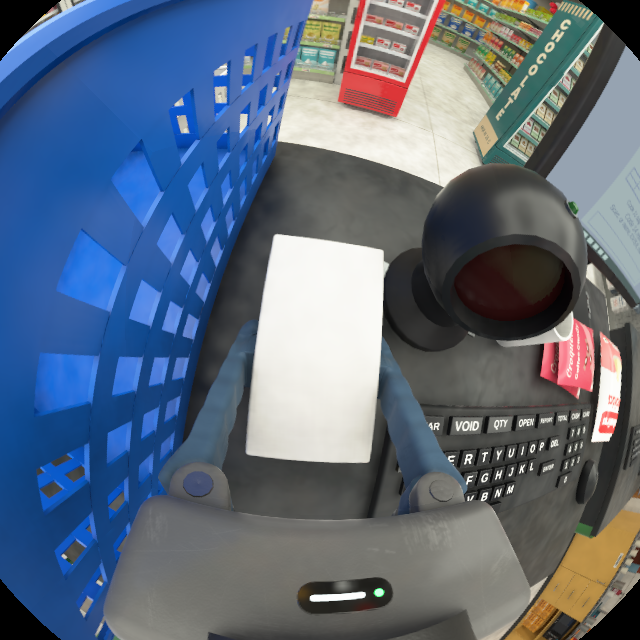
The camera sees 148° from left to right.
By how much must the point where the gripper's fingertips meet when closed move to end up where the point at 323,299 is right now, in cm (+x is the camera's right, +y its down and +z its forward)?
(0.6, -3.2, -3.7)

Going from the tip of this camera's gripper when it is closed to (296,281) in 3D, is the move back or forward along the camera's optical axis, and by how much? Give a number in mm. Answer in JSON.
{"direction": "back", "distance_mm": 37}

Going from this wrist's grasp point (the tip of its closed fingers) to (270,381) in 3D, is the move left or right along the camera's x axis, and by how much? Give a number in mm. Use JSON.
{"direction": "left", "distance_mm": 22}

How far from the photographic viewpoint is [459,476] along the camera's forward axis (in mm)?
69

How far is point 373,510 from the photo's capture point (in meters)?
0.180

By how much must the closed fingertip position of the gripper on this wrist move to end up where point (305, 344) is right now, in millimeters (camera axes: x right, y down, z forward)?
(-3, -8, -43)

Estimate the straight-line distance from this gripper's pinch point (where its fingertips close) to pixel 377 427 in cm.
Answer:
10.5

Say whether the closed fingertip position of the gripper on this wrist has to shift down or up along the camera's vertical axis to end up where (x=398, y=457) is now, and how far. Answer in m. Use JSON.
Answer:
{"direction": "down", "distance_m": 0.043}

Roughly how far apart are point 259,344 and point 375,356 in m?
0.064

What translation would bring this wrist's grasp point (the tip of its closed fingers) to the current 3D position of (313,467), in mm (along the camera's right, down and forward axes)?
(-1, 114, 23)

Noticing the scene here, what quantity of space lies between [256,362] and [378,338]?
2.70 inches

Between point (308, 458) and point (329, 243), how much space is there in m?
0.125

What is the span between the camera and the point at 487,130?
1.293 metres

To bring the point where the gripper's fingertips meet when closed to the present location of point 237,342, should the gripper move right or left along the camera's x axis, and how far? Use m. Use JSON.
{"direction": "left", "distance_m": 0.046}

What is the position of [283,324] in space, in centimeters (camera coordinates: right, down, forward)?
(-2.0, 0.2, 13.3)

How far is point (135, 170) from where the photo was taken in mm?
240

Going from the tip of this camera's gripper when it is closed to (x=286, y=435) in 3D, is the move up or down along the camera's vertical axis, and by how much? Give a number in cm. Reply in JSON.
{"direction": "down", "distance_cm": 4.1}

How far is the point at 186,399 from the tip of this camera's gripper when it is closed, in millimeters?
124

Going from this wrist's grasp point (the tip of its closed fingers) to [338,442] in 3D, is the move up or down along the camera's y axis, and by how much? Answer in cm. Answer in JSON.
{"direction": "down", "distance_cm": 4.6}

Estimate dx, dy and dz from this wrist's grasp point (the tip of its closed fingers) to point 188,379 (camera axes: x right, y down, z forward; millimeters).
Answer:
(-108, 30, 12)
